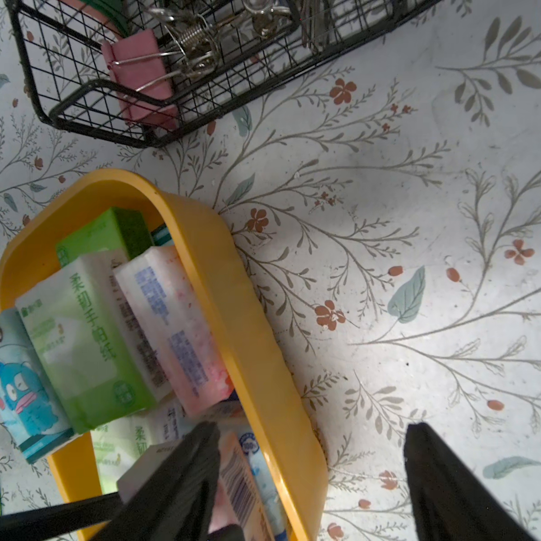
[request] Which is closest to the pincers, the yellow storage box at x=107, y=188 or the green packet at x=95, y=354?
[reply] The green packet.
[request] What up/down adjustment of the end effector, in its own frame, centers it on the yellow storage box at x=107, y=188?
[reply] Up: 0.047 m.
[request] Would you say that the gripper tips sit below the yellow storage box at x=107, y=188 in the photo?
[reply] Yes.
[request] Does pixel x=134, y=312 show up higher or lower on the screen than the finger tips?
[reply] Higher.
